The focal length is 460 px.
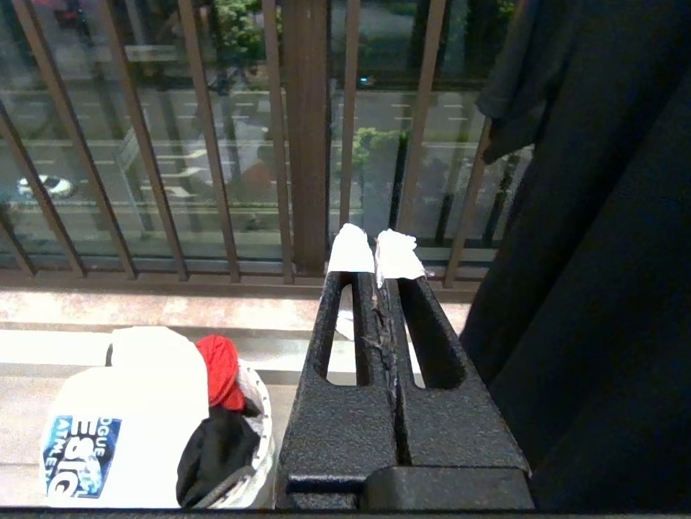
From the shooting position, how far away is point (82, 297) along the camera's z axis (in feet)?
3.745

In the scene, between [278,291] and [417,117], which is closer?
[417,117]

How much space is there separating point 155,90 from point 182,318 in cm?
53.5

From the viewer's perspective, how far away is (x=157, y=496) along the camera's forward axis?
78.4cm

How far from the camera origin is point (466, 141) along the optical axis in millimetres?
885

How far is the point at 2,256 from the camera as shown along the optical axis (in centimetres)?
111.9

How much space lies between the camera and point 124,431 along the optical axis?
81.0 centimetres

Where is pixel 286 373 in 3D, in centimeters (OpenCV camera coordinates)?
(-15.9, 30.1, 124.9)

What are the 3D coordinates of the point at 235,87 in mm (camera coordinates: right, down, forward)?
(-192, -301, 814)

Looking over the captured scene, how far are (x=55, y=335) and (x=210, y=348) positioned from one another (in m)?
0.529

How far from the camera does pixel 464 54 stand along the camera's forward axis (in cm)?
76.3

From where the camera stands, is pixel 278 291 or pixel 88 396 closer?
pixel 88 396

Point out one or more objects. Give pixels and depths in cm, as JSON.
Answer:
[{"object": "basket", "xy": [255, 432], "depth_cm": 88.4}]

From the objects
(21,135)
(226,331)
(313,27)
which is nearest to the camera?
(313,27)

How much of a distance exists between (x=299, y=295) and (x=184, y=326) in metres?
0.282

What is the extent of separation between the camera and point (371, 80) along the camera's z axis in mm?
794

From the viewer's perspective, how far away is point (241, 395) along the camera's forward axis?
97.8 cm

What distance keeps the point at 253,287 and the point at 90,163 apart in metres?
0.440
